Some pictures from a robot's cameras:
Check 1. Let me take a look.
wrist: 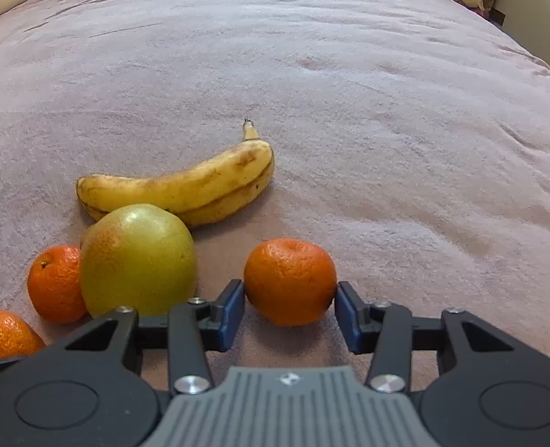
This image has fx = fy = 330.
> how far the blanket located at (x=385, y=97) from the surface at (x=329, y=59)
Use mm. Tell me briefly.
Around 110 mm.
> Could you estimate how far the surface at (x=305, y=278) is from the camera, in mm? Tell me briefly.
Approximately 138 mm.
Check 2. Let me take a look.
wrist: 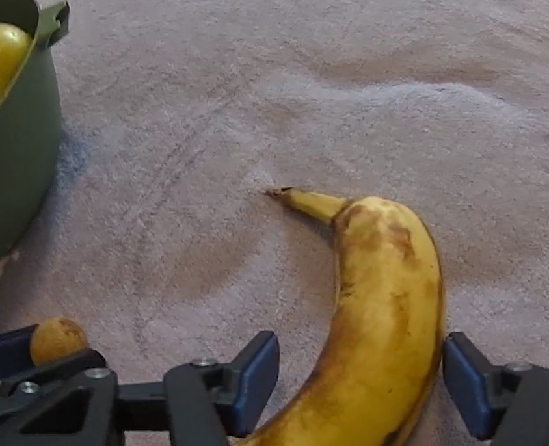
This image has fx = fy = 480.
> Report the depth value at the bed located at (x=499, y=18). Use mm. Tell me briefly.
Close to 256 mm.
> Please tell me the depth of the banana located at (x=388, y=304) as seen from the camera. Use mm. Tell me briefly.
About 131 mm from the camera.
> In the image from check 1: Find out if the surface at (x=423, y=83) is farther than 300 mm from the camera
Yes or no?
yes
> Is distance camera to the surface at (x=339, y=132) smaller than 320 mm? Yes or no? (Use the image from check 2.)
yes
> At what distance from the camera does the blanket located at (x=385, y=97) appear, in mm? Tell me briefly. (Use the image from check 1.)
It's 333 mm away.
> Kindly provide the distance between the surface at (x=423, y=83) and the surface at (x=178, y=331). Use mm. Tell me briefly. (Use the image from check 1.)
It comes to 415 mm.
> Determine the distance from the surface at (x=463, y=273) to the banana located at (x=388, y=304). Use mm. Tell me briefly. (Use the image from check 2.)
70 mm
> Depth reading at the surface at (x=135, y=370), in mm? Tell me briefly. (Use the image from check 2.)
Maybe 192 mm.
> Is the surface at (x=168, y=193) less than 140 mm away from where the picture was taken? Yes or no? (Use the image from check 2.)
no
